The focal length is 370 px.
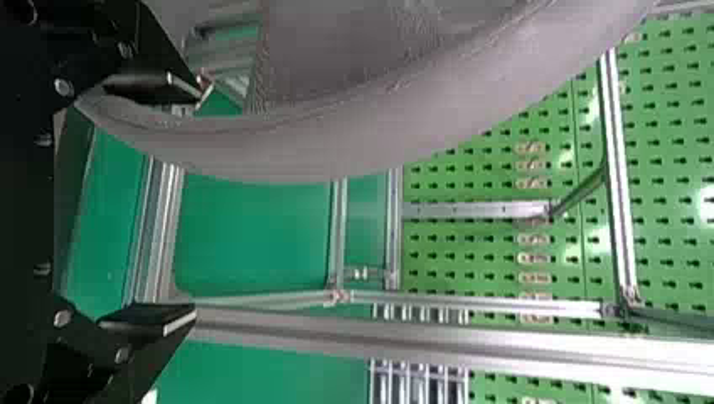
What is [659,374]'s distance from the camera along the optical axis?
0.496 ft

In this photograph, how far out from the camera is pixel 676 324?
363 mm

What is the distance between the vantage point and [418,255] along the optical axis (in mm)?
1019

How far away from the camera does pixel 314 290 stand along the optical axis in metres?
0.559

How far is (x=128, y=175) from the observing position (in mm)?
253

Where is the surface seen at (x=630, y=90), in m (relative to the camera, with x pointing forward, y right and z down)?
(0.945, 0.715, -0.304)

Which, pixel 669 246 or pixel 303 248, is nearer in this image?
pixel 303 248

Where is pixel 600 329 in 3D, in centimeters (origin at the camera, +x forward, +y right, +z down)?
(85.8, 57.6, 29.6)

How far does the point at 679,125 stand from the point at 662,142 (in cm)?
5.7

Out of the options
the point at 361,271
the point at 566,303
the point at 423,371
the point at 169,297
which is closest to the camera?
the point at 169,297

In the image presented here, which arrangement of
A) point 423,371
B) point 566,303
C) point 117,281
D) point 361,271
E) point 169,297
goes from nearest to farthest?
point 117,281 → point 169,297 → point 566,303 → point 361,271 → point 423,371

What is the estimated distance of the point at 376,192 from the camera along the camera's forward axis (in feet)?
3.106

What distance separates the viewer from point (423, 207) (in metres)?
1.026

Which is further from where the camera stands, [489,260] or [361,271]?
[489,260]

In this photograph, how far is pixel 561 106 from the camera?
3.234ft

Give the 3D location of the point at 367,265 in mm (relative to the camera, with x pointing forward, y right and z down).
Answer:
(854, 21, 140)

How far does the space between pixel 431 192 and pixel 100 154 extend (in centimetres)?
89.4

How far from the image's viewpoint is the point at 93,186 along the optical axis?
22.8 centimetres

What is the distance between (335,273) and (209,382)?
0.300 meters

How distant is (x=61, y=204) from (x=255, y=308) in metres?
0.137

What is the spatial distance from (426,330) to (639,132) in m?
1.036

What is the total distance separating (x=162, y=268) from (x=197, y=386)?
12.7cm

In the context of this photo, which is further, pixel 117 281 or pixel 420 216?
pixel 420 216
